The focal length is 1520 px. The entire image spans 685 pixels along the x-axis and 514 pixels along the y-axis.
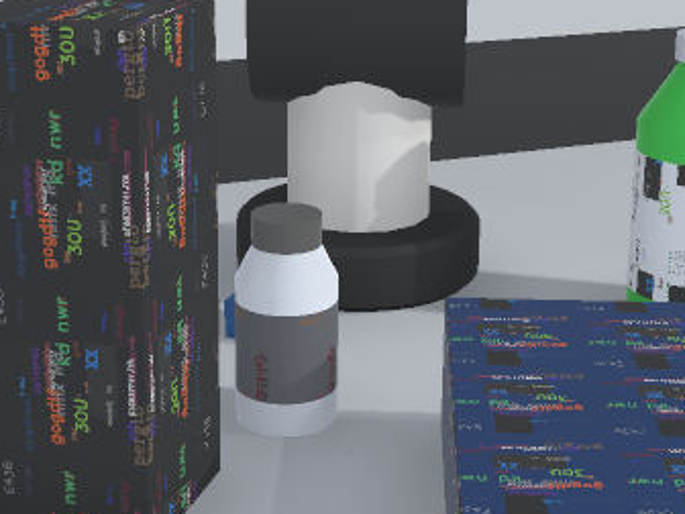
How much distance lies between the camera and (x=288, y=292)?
63.2cm

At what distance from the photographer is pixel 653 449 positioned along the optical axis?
51.4 centimetres

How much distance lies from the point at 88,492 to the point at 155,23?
17.3cm

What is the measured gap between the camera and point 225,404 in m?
0.683

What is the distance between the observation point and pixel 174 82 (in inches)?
20.93

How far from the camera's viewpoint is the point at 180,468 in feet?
1.907

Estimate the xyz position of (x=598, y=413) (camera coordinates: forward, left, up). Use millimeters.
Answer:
(540, -90, -55)

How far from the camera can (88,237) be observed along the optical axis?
52.7 centimetres

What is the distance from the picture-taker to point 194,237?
568mm

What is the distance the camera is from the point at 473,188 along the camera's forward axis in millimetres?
988

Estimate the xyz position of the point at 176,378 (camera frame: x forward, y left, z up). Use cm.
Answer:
(56.7, 6.1, -4.4)
